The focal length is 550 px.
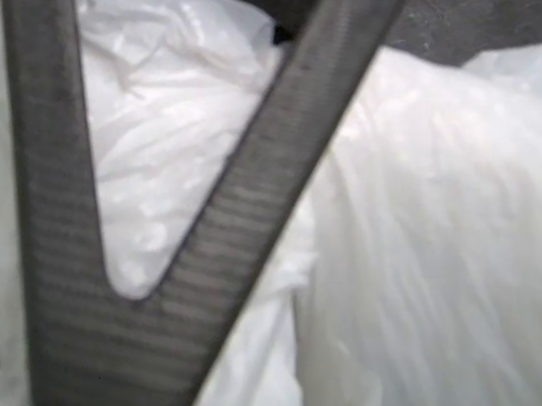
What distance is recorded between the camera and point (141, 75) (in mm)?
72

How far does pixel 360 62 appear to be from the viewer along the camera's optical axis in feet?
0.234

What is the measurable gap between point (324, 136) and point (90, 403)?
0.127 feet

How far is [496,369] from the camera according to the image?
0.289ft

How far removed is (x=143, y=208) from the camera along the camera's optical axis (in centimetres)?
6.7

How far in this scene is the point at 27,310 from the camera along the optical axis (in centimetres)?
6.1

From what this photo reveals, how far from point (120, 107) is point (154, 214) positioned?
0.015 m

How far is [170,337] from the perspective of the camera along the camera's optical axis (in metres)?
0.063

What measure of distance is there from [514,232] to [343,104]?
31mm

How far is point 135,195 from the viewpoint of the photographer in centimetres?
6.7

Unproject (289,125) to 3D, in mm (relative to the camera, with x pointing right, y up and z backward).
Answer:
(2, 9, -69)

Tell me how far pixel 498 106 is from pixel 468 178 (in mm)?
14

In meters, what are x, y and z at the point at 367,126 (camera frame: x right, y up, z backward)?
(0.013, 0.011, -0.086)

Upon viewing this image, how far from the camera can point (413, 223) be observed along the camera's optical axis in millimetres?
87

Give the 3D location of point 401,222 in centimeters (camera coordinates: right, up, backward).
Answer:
(1.7, -0.2, -8.7)

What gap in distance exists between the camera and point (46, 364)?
0.060m
